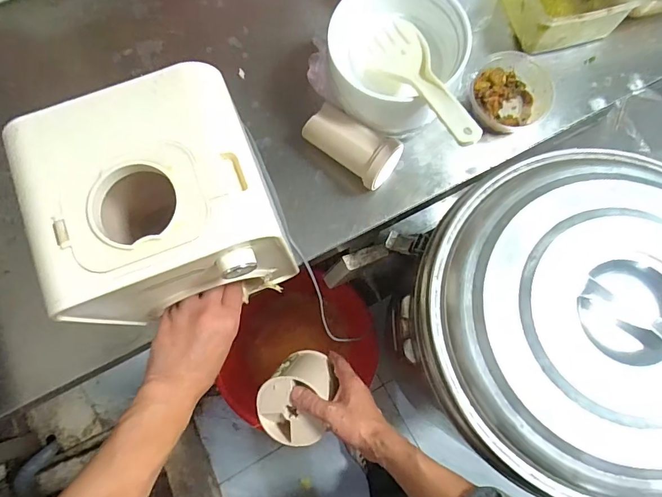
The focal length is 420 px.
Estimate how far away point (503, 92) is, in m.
0.570
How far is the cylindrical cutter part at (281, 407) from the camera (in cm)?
59.7
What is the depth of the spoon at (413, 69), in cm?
49.1
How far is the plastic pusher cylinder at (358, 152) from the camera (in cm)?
54.9
